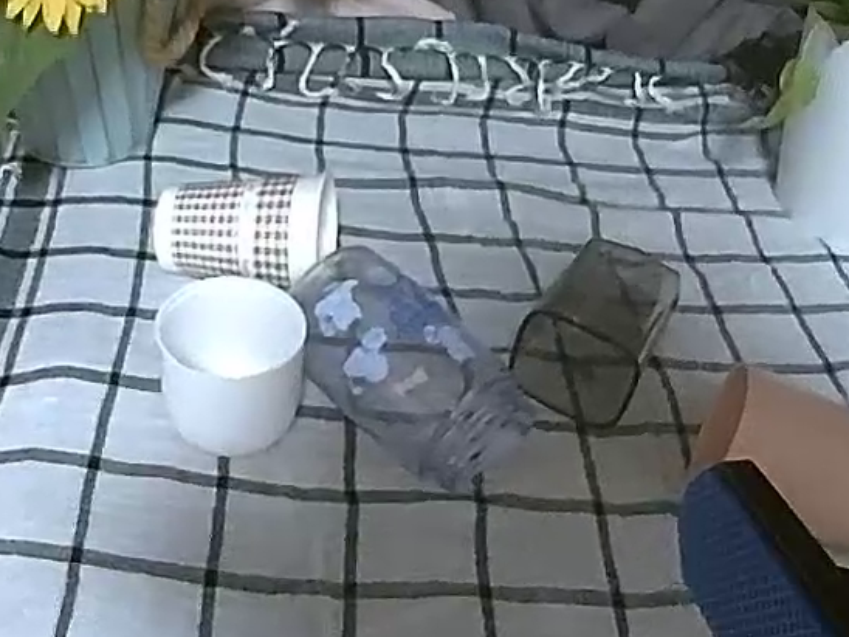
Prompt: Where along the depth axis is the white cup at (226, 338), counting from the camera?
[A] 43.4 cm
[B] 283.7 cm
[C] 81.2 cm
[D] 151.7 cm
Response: A

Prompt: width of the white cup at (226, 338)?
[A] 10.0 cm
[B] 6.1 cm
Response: B

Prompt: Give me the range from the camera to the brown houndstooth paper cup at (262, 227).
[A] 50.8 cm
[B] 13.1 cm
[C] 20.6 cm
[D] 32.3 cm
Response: A

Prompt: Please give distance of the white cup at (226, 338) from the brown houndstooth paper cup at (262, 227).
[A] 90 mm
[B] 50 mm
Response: A

